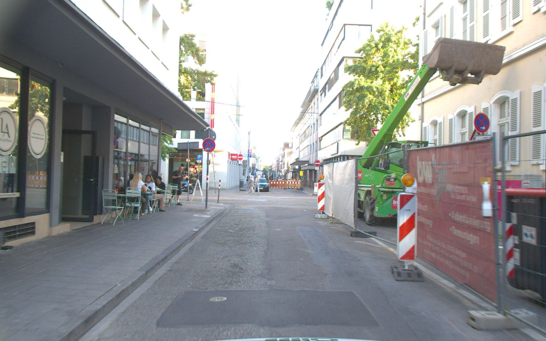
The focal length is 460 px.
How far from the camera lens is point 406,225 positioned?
7.36 m

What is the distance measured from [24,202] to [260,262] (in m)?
4.48

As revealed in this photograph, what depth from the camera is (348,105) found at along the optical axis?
39.0 metres

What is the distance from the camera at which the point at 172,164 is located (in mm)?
47766

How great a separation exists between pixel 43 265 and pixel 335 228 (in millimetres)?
8546

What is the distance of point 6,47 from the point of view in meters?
7.77

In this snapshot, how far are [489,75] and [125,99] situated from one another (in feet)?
38.0

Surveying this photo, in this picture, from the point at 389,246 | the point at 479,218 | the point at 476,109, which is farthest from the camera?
the point at 476,109

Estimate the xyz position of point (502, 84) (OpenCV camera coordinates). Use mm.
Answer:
(6887, -2429, 14056)

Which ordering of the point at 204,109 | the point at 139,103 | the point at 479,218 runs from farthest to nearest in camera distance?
the point at 204,109, the point at 139,103, the point at 479,218

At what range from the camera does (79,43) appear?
26.5ft

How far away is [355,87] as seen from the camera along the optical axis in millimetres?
37385

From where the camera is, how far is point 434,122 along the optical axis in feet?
66.3

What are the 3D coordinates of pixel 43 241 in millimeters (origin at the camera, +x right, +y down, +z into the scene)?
(-4658, 1396, 9129)

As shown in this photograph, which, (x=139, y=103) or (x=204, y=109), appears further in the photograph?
(x=204, y=109)

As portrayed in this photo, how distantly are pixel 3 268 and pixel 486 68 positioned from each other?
1275 cm

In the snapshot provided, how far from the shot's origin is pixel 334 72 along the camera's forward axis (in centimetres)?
5033

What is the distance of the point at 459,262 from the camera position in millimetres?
6284

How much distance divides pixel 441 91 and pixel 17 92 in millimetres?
15171

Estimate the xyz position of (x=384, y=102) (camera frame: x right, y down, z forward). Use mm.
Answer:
(9053, -5285, 38727)

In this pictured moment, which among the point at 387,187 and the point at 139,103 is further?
the point at 387,187

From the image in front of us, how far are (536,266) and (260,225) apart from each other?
29.4 ft

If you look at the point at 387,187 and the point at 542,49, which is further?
the point at 387,187
